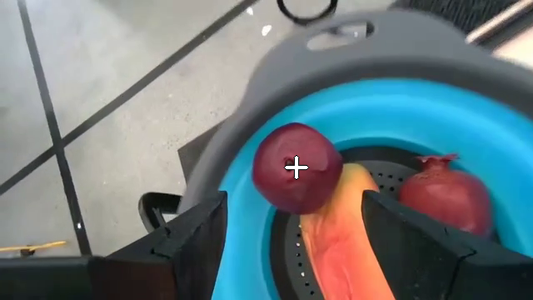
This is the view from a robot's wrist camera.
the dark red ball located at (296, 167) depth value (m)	0.12
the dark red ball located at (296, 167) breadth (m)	0.04
